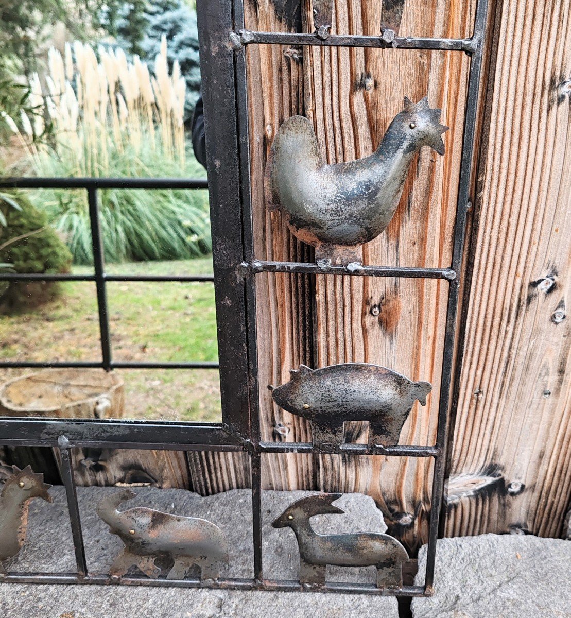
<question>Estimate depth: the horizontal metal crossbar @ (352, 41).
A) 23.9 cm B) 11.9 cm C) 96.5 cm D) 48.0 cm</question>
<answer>D)</answer>
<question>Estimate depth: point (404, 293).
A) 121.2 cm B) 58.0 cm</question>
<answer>B)</answer>
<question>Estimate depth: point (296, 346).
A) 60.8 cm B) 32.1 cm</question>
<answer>A)</answer>
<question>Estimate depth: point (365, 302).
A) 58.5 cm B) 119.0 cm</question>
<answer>A)</answer>
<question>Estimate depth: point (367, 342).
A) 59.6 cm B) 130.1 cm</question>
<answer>A)</answer>
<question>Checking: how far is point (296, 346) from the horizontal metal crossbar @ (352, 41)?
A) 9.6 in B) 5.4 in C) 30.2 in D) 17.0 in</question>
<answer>A)</answer>
